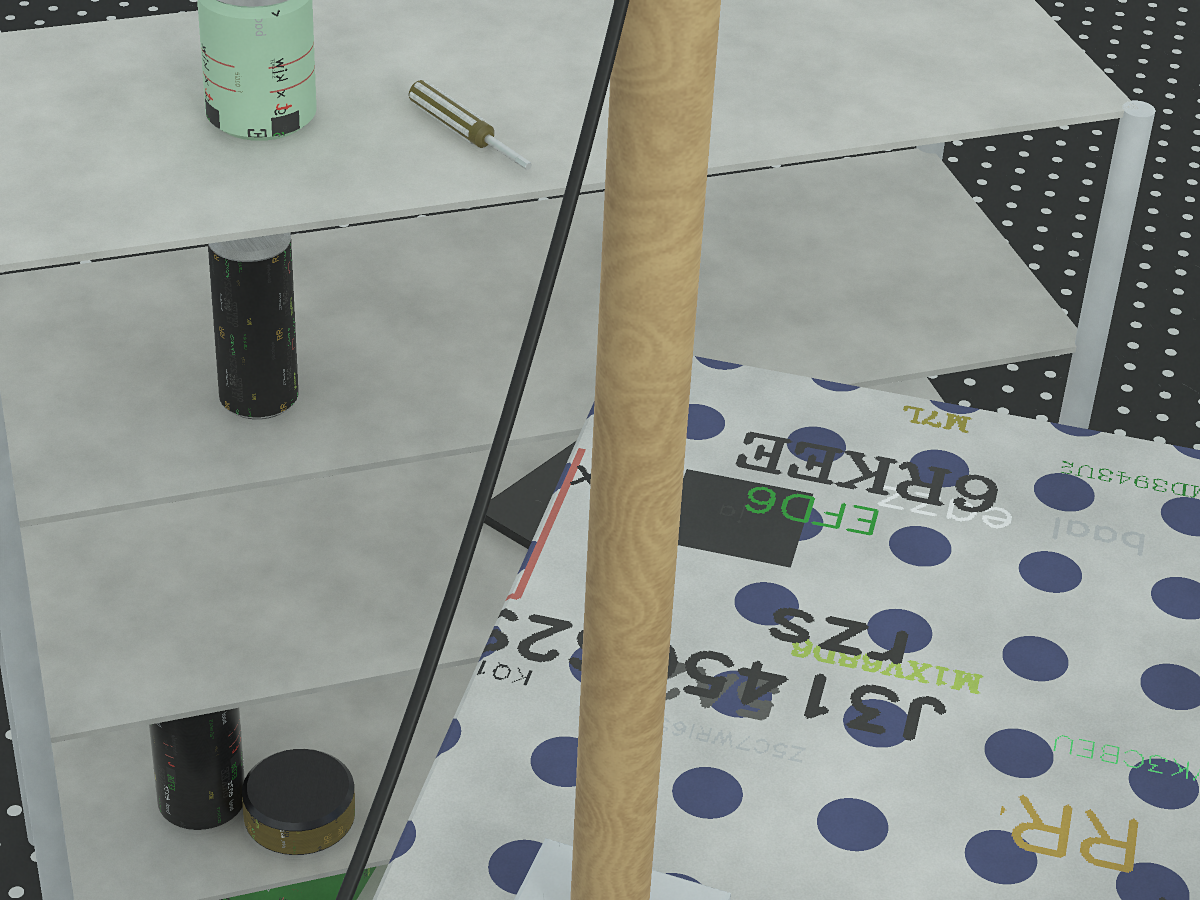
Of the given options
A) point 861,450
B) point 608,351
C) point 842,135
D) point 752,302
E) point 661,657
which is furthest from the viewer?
point 752,302

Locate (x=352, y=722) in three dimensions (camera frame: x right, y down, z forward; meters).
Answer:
(-0.199, 0.219, 1.908)

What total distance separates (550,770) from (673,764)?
0.047 meters

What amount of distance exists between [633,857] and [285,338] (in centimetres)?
82.6

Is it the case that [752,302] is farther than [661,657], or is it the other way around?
[752,302]

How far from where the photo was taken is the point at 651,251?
636 millimetres

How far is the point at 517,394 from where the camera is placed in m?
0.558

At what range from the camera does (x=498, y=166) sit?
1487mm

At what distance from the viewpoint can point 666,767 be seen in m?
0.907

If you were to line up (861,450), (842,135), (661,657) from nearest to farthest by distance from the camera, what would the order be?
(661,657) → (861,450) → (842,135)

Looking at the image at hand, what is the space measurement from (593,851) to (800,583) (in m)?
0.238

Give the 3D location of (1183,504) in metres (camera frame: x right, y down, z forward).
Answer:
(0.256, 0.024, 1.045)

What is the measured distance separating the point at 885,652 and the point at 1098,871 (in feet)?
0.436

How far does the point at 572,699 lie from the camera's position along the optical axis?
0.934m

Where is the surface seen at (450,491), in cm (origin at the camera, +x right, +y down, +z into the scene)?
(-11.6, 3.2, 183.9)

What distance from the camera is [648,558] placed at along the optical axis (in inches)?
27.74

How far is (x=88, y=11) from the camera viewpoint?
126.86 inches

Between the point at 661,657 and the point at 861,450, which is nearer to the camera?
the point at 661,657

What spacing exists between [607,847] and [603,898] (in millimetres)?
25

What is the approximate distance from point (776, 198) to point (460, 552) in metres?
1.308

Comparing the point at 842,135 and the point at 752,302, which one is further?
the point at 752,302

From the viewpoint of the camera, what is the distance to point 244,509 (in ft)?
5.946

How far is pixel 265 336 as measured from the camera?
60.76 inches
